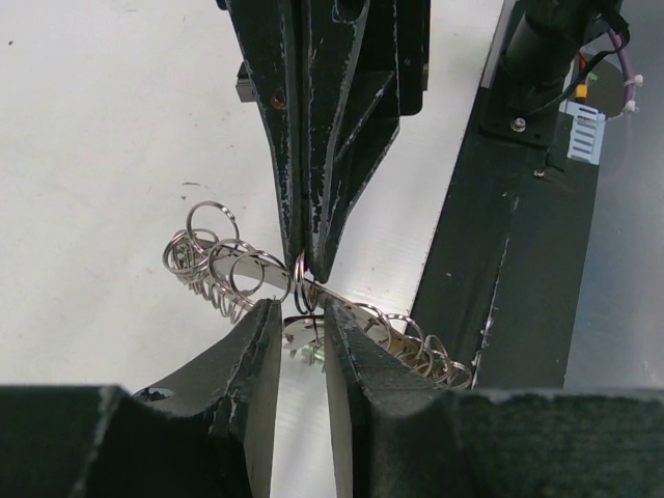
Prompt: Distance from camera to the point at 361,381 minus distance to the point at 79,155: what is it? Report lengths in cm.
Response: -33.9 centimeters

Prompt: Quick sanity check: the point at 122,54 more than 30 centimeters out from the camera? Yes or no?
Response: yes

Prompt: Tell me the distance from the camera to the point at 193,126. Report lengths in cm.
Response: 43.7 centimeters

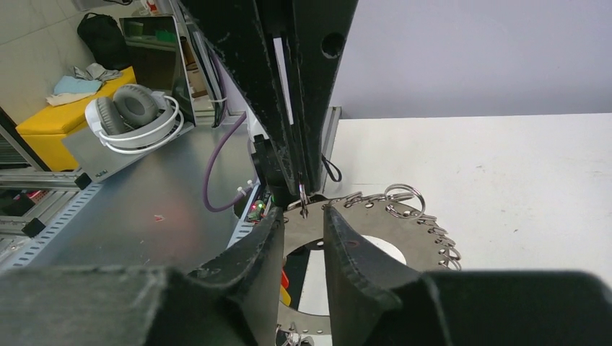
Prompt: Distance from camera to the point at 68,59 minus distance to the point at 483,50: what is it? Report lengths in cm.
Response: 168.1 centimeters

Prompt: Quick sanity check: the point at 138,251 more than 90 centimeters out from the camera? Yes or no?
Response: no

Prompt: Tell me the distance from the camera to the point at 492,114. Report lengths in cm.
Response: 65.6 centimeters

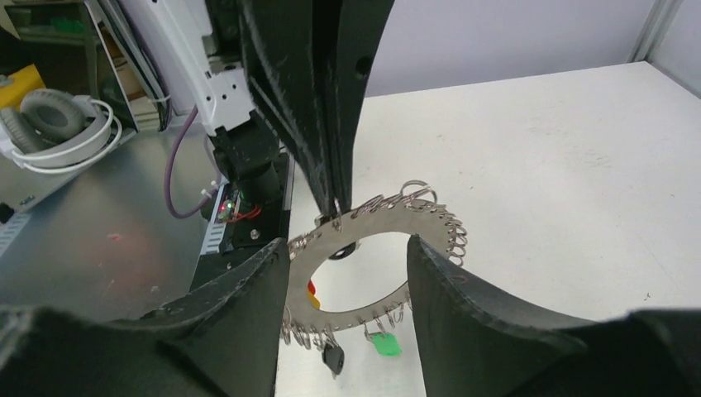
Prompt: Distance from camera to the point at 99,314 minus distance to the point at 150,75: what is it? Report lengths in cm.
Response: -26.1 centimeters

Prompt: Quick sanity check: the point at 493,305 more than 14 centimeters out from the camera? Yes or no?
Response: no

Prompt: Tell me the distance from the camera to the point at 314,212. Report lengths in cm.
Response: 53.0 centimeters

